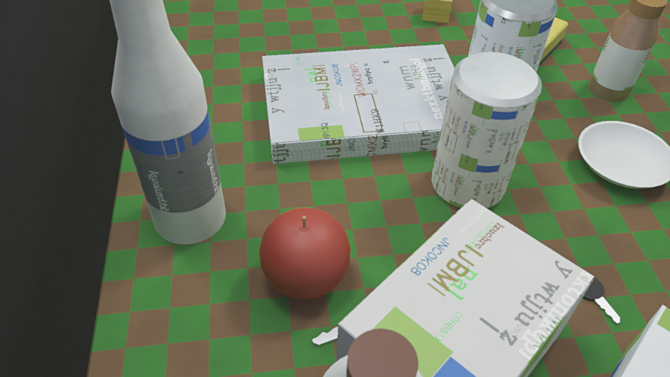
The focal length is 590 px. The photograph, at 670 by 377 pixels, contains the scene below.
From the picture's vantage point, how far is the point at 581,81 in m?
0.64

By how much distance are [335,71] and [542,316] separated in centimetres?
33.7

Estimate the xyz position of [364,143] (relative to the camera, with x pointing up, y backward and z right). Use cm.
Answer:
(4.1, -54.1, 2.7)

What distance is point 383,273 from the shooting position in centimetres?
46.4

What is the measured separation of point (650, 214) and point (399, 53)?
286 millimetres

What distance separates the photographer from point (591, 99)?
2.027 ft

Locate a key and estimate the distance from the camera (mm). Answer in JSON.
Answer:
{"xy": [598, 298], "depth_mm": 450}

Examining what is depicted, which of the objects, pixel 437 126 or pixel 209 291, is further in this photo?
pixel 437 126

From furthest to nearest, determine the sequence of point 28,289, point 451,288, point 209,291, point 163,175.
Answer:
point 28,289 → point 209,291 → point 163,175 → point 451,288

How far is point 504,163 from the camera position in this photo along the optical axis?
1.534 ft

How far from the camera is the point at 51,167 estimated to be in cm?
80.9

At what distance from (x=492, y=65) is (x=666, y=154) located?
0.713 ft

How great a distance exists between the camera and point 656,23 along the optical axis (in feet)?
1.83

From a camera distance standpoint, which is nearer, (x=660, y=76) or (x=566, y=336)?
(x=566, y=336)

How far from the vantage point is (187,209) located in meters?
0.45

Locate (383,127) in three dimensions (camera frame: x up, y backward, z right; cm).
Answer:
(5.6, -54.2, 4.4)

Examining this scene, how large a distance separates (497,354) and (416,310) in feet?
0.17

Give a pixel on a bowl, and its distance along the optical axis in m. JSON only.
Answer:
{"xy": [626, 154], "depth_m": 0.556}

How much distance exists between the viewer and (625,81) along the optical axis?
0.60m

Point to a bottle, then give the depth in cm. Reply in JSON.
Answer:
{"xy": [627, 50], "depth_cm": 57.2}

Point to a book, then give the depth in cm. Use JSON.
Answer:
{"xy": [356, 102], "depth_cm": 56.6}
